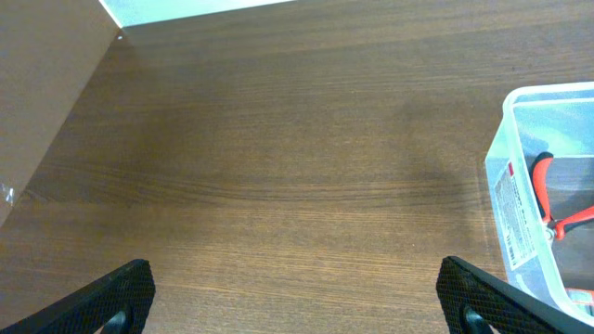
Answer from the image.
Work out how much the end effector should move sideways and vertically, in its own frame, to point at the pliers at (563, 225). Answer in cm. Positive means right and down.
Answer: +24.6, +9.7
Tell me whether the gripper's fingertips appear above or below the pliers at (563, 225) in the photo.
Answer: below
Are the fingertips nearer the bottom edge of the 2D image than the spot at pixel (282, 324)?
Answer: no
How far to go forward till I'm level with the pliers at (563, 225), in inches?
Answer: 6.1
